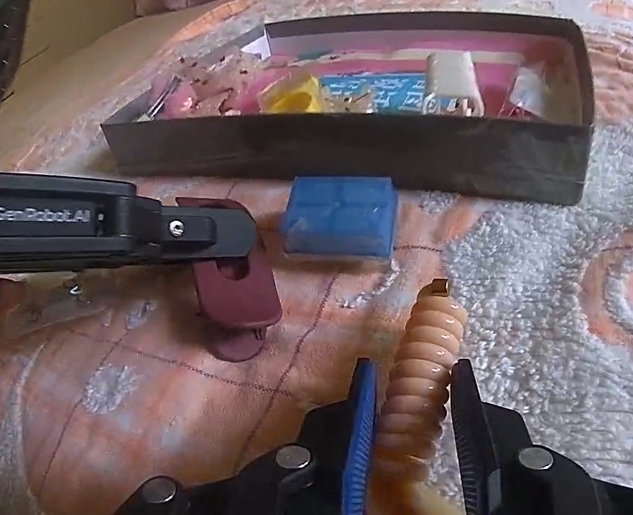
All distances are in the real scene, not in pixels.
Question: need distance the spot at (335, 185) to the spot at (379, 447)
Answer: approx 0.105m

Question: hey which is further back, the spot at (629, 439) or the spot at (520, 139)
Answer: The spot at (520, 139) is the more distant one.

Question: Range to the spot at (532, 52)?
Answer: Somewhere near 0.306m.

Question: What is the depth value of the spot at (335, 185)?
Answer: Maybe 0.174m.

